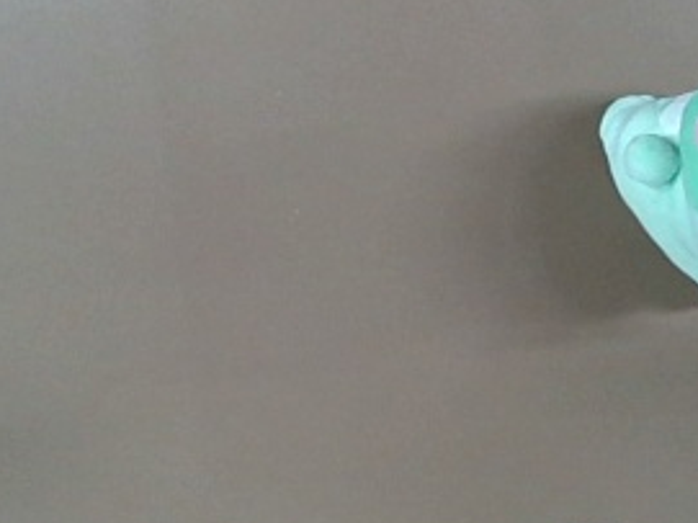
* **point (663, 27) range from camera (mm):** 558
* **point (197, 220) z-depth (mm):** 590
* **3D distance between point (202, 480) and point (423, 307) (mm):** 175
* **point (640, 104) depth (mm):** 545
